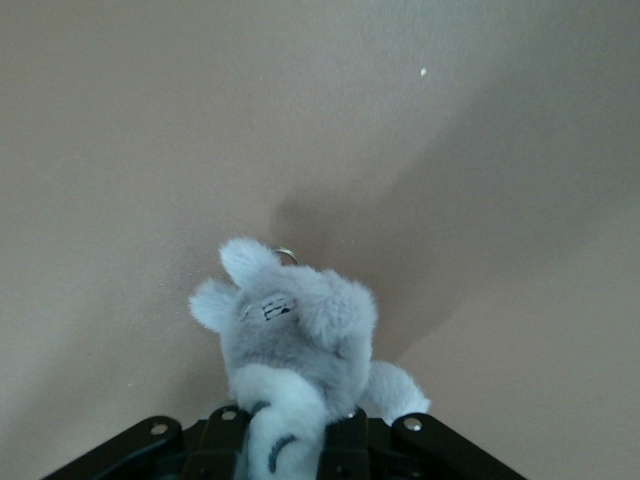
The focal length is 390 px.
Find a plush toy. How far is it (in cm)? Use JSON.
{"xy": [294, 325], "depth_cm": 12.6}
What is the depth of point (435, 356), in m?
0.212
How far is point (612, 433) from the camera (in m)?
0.216
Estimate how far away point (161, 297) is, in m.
0.211
